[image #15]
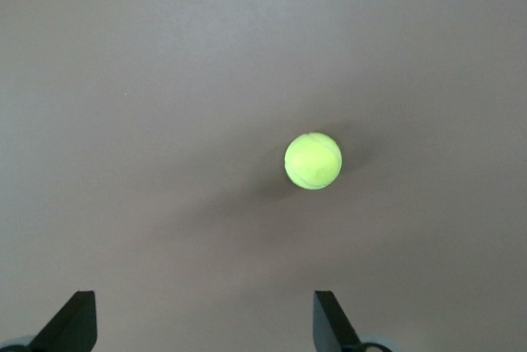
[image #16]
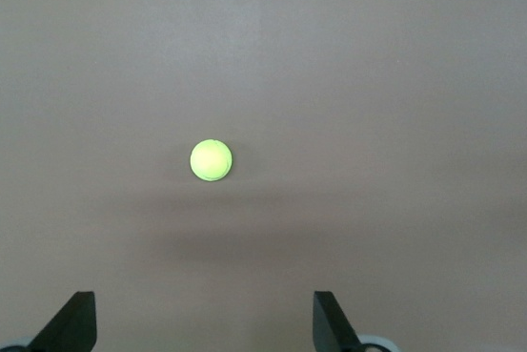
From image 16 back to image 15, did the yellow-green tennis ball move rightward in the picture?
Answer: yes
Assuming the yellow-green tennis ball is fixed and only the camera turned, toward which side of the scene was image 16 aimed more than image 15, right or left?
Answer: right
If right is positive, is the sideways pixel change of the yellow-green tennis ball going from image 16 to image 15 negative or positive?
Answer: positive
